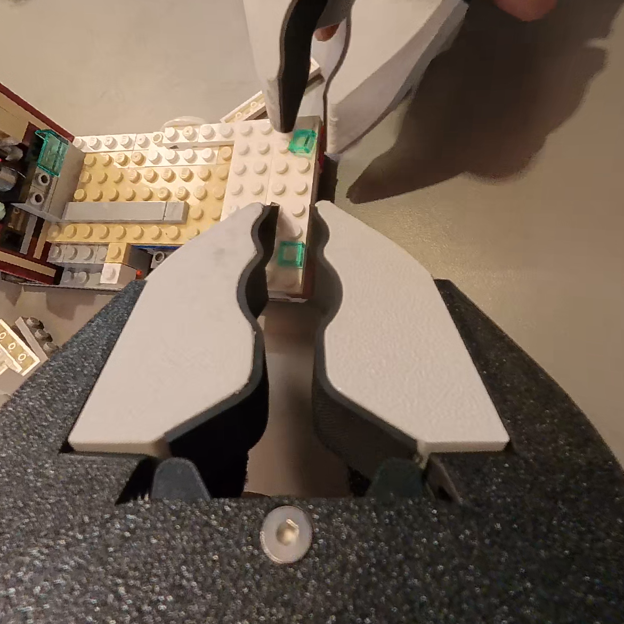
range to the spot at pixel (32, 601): 49 mm
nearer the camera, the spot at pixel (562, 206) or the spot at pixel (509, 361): The spot at pixel (509, 361)
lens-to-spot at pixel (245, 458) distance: 154 mm
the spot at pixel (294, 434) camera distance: 152 mm
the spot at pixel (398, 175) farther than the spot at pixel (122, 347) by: 77 mm
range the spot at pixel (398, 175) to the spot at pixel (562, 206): 54 mm
